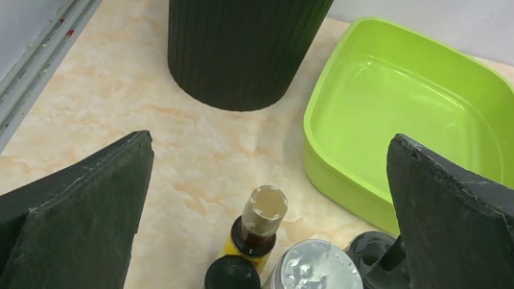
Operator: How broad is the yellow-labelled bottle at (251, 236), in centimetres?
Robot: 2.8 cm
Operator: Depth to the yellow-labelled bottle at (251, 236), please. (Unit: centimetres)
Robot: 30.4 cm
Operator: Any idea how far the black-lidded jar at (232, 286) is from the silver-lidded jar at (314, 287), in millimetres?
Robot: 63 mm
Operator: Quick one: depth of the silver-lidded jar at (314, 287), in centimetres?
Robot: 26.0 cm
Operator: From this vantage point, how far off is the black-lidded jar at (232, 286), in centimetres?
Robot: 29.1 cm
